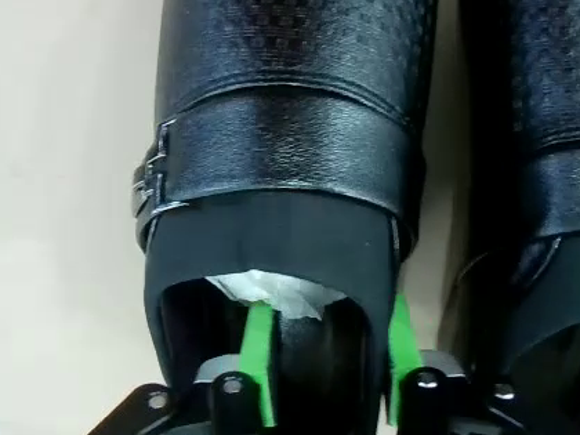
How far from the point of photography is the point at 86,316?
236 millimetres

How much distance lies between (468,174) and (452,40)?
5.2cm

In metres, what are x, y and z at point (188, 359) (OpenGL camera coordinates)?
(-0.028, -0.039, -0.130)

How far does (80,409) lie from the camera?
0.267 meters

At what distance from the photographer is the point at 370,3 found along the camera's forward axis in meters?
0.111

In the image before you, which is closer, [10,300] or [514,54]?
[514,54]

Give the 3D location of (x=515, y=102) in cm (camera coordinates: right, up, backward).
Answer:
(6.0, 3.0, -12.1)

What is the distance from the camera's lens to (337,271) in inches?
3.98

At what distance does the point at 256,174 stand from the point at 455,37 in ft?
0.352

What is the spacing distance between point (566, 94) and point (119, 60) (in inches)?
6.25

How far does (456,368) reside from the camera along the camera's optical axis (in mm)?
108

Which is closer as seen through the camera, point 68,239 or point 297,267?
point 297,267

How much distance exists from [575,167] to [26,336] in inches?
10.65

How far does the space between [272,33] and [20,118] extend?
14.6 centimetres

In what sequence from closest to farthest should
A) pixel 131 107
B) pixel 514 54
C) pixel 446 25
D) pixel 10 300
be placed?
1. pixel 514 54
2. pixel 446 25
3. pixel 131 107
4. pixel 10 300

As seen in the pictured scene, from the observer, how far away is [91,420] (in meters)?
0.270

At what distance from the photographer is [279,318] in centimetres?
13.6

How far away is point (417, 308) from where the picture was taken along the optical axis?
212 millimetres

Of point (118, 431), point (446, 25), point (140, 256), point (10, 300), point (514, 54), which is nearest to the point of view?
point (118, 431)

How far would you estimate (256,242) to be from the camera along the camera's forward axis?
0.101m

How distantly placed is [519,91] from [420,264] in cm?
9.9

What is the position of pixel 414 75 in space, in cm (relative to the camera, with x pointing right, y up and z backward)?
(3.1, 3.5, -11.8)
